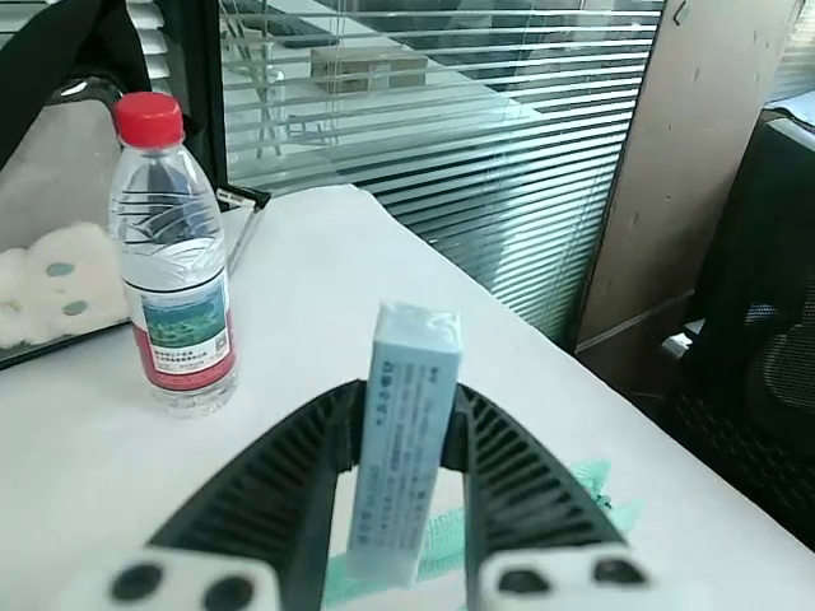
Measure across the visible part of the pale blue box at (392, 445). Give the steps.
Real size ≈ 1.8 cm
Endpoints: (363, 440), (440, 453)
Apparent size = √((440 − 363)² + (453 − 440)²) = 78 px
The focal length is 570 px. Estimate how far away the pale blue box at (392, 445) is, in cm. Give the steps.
Distance from the camera = focal length × real size / apparent size = 570 × 1.8 / 78 = 13.2 cm
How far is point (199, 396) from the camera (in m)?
0.406
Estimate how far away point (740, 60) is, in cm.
103.0
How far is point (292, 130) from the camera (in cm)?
67.8
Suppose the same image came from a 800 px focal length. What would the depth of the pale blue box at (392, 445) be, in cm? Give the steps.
Distance from the camera = focal length × real size / apparent size = 800 × 1.8 / 78 = 18.5 cm
